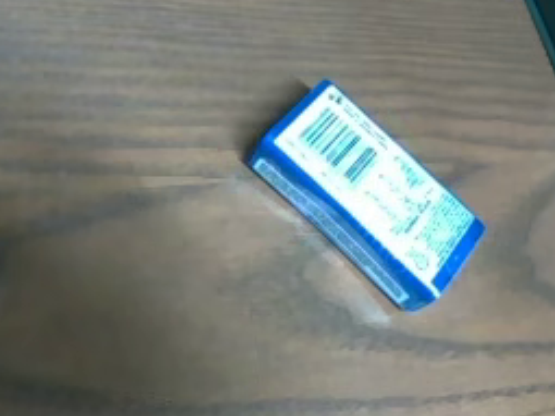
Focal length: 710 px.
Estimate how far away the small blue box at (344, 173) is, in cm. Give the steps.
Actual span ~ 7.6 cm
Endpoints: (285, 117), (454, 277)
Span in pixels = sqrt((454 - 285)**2 + (277 - 117)**2) = 233 px
Distance from the camera = focal length * actual span / span in pixels = 710 * 7.6 / 233 = 23.2 cm
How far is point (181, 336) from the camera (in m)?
0.214
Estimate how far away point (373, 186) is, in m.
0.232
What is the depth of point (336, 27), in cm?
28.3
